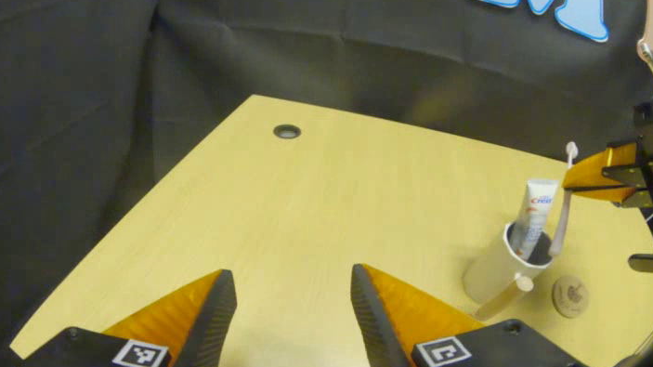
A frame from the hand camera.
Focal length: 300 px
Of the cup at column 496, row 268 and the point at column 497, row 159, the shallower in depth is the cup at column 496, row 268.
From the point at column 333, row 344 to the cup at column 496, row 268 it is 211 mm.
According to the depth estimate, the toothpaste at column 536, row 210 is 278 mm from the camera.
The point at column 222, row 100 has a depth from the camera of 801 mm.
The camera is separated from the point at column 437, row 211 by 478 mm.
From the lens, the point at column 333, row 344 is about 288 mm away.
